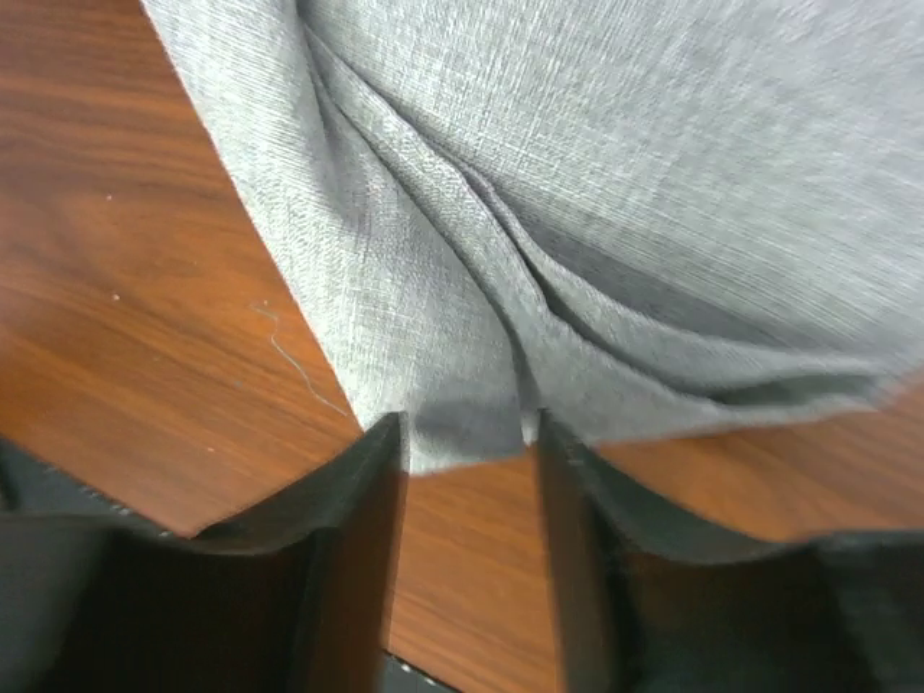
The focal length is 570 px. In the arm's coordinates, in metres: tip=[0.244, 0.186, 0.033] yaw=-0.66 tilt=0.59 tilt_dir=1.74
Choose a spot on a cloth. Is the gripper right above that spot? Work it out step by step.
Cloth: pixel (630, 217)
Going straight down, the gripper lands at: (474, 416)
Gap right in the picture ≈ 0.029 m
Gap up in the picture ≈ 0.052 m
Picture right, in the arm's axes = (cos(yaw), sin(yaw)) = (cos(-0.66), sin(-0.66)) = (0.790, -0.613)
Picture up, in the arm's axes = (-sin(yaw), cos(yaw)) = (0.613, 0.790)
Move = gap right × picture right + gap up × picture up = 0.029 × (0.790, -0.613) + 0.052 × (0.613, 0.790) = (0.055, 0.023) m
Goal = tip + move = (0.244, 0.186) + (0.055, 0.023) = (0.299, 0.209) m
Distance to move = √(0.055² + 0.023²) = 0.060 m
Lined up (within 0.02 m)? 0.060 ≥ 0.02, so no
